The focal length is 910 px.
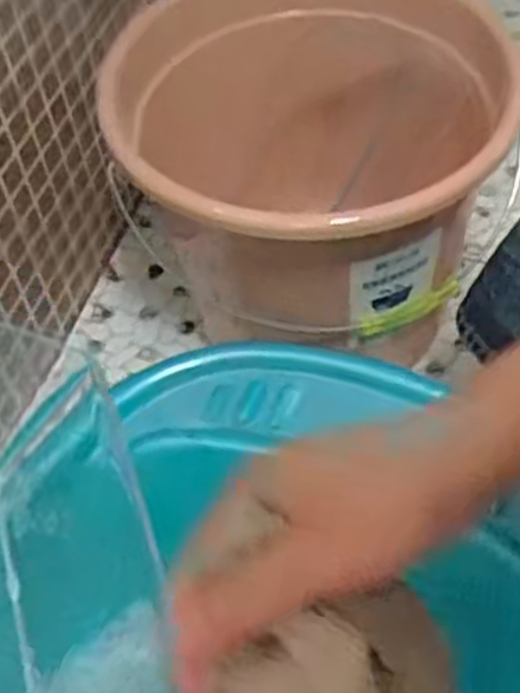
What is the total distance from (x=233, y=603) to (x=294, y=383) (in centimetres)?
39.7

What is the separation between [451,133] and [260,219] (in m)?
0.26

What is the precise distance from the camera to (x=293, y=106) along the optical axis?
0.92 metres

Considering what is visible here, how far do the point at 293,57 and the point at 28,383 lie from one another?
41.2cm

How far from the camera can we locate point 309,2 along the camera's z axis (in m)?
0.82

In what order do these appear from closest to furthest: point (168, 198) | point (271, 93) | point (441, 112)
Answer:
point (168, 198) < point (441, 112) < point (271, 93)

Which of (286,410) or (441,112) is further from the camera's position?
(441,112)

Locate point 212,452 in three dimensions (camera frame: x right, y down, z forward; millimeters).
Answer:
(-32, 72, 643)

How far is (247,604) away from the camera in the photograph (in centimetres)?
27.0

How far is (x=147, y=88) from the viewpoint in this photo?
3.045 ft

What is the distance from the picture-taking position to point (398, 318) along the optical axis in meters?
0.76

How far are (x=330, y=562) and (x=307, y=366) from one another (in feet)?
1.31

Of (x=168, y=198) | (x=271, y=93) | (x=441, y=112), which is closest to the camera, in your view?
(x=168, y=198)

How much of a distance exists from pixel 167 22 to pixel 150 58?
47 millimetres

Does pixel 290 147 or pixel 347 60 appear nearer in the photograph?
pixel 347 60

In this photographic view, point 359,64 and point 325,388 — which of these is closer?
point 325,388

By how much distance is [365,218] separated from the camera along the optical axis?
613 millimetres

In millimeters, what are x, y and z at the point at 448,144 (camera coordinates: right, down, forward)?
(169, -181, 790)

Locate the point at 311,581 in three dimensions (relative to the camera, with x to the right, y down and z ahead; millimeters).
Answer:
(15, 67, 271)

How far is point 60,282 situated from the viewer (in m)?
0.92

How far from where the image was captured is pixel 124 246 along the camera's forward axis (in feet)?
3.36

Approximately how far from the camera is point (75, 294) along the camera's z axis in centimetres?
96.3

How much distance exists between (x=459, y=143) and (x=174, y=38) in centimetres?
30.2
